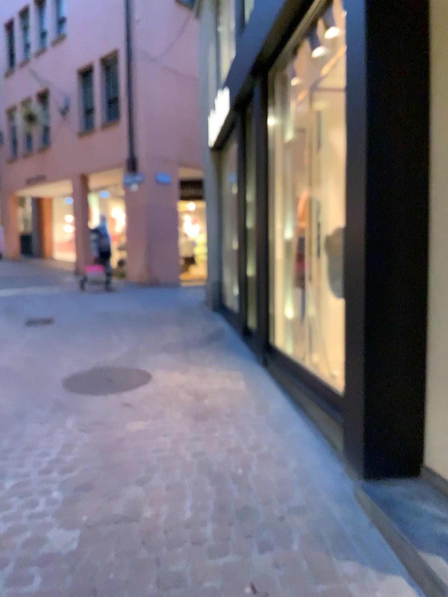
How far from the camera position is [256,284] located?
4.59 m

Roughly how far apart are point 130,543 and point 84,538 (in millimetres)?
201

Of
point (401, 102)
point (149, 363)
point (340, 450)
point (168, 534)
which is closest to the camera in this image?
point (168, 534)

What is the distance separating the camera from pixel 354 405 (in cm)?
232

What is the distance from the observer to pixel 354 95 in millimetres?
2295

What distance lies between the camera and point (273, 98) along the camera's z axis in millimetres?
4180

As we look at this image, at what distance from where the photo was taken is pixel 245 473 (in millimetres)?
2531

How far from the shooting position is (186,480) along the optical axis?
249 cm

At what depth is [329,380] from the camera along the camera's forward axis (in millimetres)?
3248

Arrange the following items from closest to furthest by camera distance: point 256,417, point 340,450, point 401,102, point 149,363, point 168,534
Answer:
point 168,534, point 401,102, point 340,450, point 256,417, point 149,363

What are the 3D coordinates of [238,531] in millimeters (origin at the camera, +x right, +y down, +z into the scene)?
(61, 983, 2066)

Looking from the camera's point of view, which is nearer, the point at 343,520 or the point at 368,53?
the point at 343,520

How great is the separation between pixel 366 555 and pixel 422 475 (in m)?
0.58

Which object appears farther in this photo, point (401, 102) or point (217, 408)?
point (217, 408)

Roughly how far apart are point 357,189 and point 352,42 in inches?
27.0

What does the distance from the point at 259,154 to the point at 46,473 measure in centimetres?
304

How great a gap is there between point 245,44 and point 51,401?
10.1 feet

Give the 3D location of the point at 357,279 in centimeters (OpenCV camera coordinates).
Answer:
(60, -5, 226)

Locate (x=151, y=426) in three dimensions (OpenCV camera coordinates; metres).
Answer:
(-0.45, 0.85, 3.17)

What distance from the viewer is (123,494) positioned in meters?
2.38

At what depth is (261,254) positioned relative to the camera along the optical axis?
4488 mm

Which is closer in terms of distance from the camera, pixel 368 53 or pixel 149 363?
pixel 368 53

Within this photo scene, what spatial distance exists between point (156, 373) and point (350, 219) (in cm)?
261
